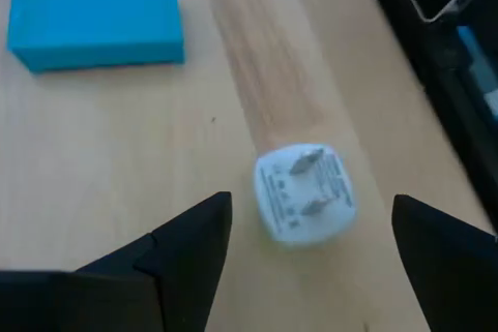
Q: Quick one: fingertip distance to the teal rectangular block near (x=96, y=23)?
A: 4.3 inches
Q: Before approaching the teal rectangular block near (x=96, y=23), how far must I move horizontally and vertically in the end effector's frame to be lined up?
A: 3.3 inches left, 2.3 inches up
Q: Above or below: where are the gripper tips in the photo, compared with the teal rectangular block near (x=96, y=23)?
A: below
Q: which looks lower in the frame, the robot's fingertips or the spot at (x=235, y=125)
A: the robot's fingertips
